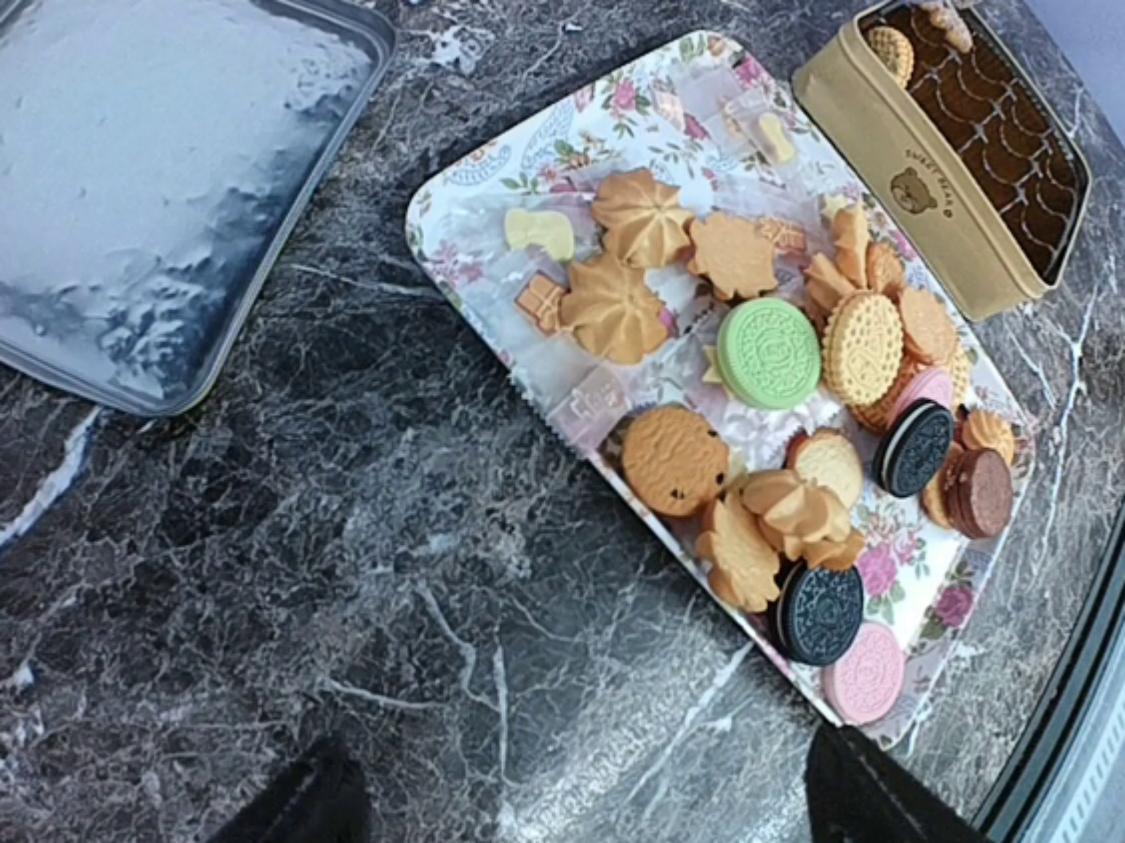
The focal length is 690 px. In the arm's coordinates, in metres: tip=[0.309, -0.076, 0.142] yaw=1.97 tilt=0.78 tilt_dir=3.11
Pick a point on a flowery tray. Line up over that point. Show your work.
Flowery tray: at (468, 182)
Spot straight below the gripper: (438, 677)
Gap right in the image: about 0.003 m
Gap up in the image: about 0.174 m
Image right, in the arm's axes = (cos(yaw), sin(yaw)) = (cos(1.97), sin(1.97)) = (-0.389, 0.921)
Image up, in the arm's axes = (-sin(yaw), cos(yaw)) = (-0.921, -0.389)
Move = gap right * image right + gap up * image up = 0.003 * (-0.389, 0.921) + 0.174 * (-0.921, -0.389) = (-0.161, -0.065) m
Goal = tip + move = (0.309, -0.076) + (-0.161, -0.065) = (0.148, -0.141) m
Distance to move = sqrt((-0.161)^2 + (-0.065)^2) = 0.174 m
Lined up before moving (within 0.02 m)? 0.174 >= 0.02, so no
